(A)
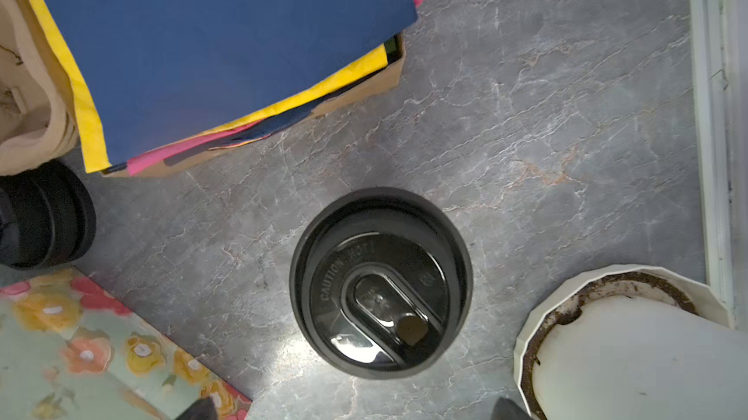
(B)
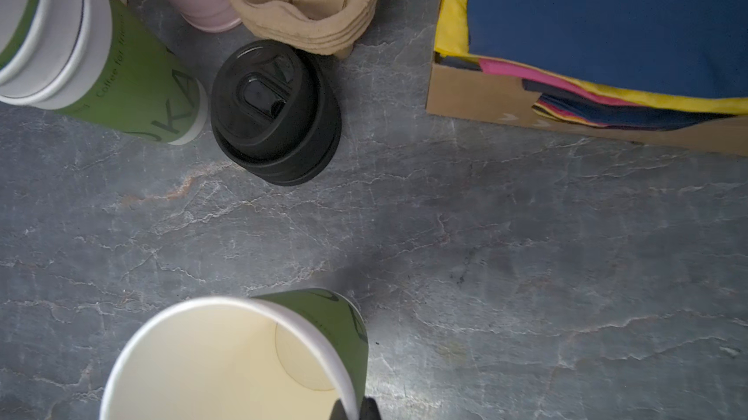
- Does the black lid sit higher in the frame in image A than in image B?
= no
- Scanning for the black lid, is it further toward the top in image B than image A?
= yes
